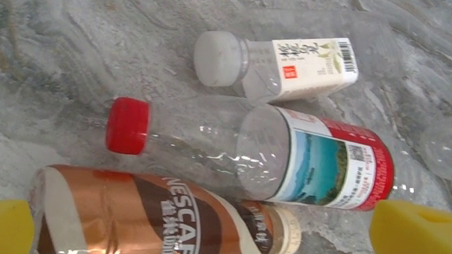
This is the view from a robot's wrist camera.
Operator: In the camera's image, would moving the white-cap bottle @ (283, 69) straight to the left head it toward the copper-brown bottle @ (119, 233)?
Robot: Yes
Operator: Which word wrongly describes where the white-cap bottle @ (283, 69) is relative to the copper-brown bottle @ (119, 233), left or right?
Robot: Left
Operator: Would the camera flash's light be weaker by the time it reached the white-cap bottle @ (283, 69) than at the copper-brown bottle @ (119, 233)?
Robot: Yes
